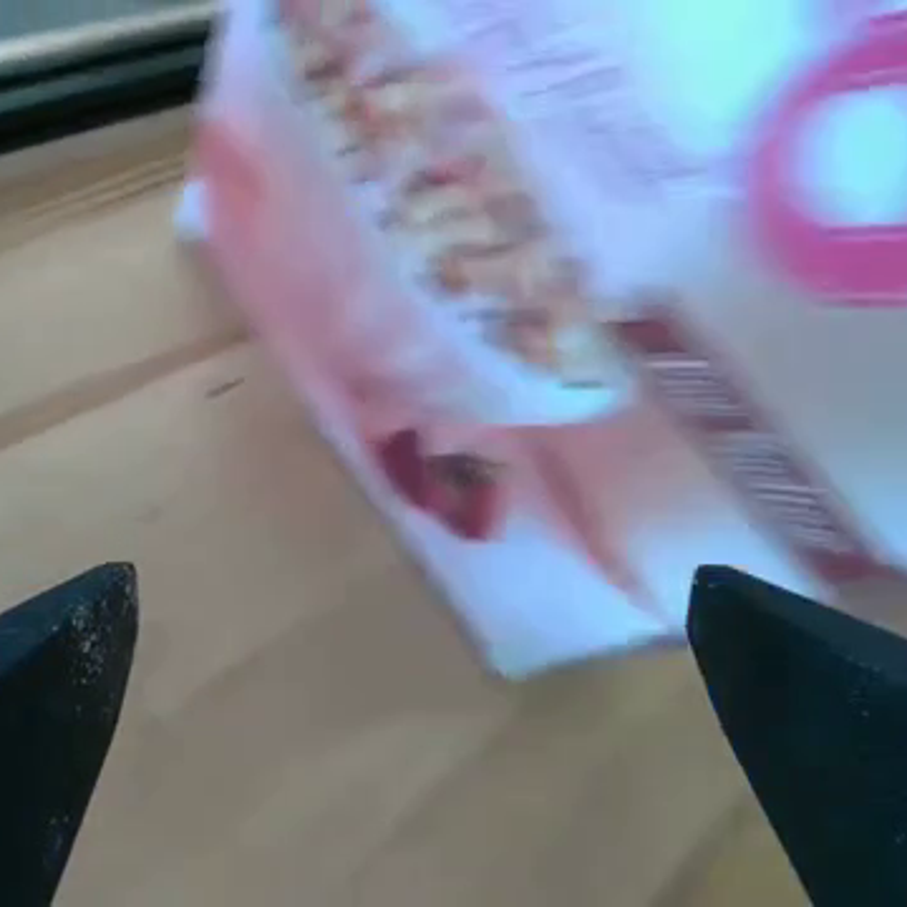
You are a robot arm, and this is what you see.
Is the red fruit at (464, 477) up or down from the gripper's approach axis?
down

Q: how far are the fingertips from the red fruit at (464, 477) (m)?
0.129m

